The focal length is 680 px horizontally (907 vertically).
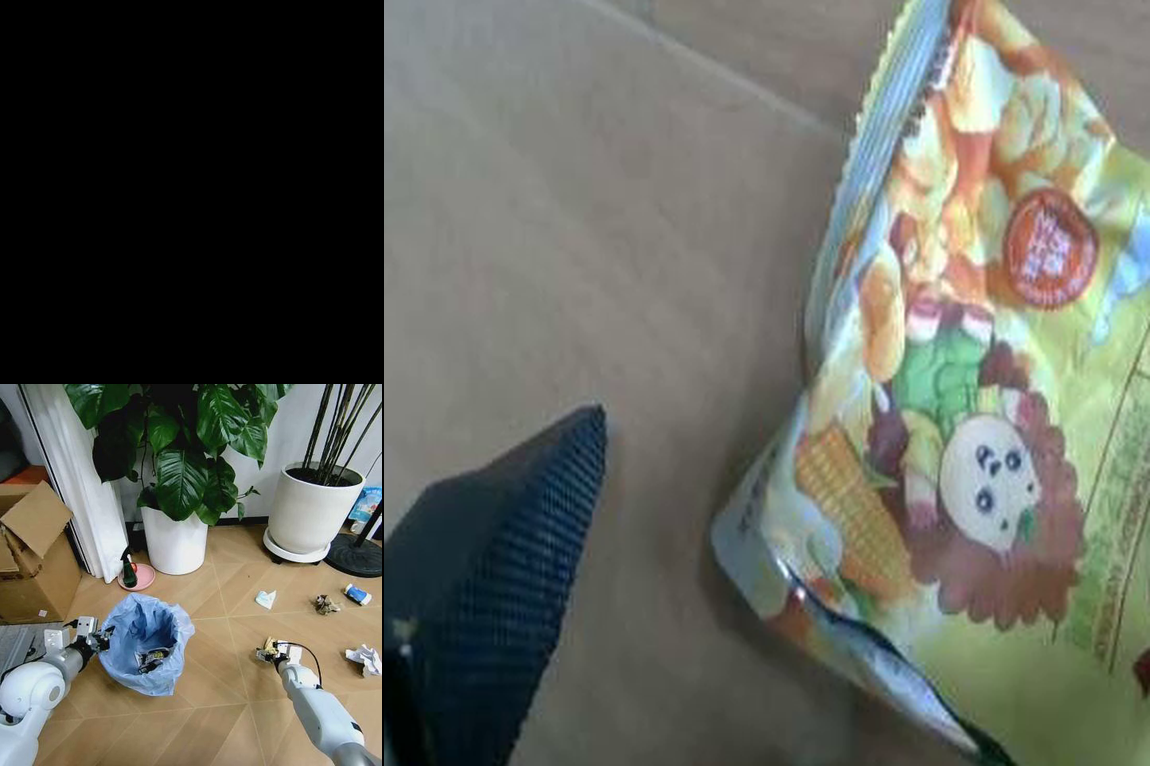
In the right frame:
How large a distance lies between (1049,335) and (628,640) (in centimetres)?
9.1

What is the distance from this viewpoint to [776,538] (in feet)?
0.373

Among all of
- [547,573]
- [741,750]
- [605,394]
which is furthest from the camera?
[605,394]

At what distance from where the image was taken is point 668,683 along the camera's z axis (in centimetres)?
12.9

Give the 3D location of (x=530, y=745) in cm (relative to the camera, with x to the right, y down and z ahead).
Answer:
(-4.6, 5.3, 13.2)

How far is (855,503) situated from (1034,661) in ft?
0.118

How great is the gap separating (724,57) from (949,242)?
3.14 inches

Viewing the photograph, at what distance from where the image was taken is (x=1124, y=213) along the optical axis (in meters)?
0.117

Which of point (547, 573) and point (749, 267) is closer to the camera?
point (547, 573)

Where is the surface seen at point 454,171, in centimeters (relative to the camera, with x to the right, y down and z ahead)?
(-7.9, -4.0, 17.8)

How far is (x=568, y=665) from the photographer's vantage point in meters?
0.135

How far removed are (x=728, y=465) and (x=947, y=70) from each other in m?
0.071

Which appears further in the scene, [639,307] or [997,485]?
[639,307]

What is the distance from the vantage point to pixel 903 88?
0.406 feet

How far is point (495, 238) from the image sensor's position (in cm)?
16.9

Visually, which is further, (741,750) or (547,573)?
(741,750)

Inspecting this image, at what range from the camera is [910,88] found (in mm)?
123

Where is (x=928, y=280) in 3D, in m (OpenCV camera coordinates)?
(0.029, -0.014, 0.119)

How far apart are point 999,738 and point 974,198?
7.1 cm

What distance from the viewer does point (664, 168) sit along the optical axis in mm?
165

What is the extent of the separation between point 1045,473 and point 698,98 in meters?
0.107

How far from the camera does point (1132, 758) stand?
101 millimetres

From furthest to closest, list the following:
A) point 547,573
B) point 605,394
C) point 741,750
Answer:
point 605,394, point 741,750, point 547,573
